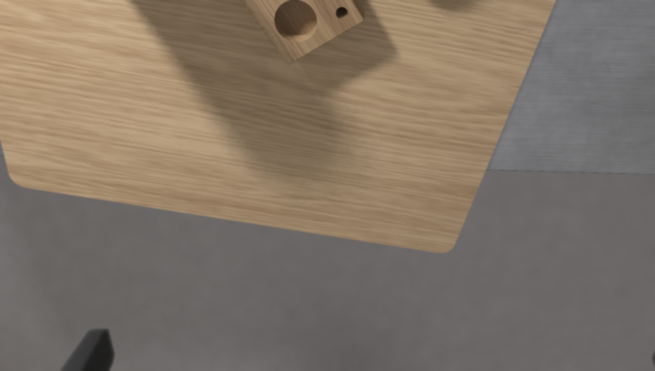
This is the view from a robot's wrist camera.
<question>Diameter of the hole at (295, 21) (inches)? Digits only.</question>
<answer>1.2</answer>
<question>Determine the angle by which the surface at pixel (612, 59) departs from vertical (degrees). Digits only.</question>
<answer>90</answer>
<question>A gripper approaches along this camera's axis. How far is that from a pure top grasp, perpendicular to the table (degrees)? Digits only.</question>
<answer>37</answer>
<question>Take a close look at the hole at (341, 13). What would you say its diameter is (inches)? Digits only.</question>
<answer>0.3</answer>
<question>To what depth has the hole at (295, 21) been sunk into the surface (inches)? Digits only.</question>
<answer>0.5</answer>
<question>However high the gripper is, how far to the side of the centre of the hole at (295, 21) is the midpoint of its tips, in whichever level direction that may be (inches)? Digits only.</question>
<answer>3.0</answer>
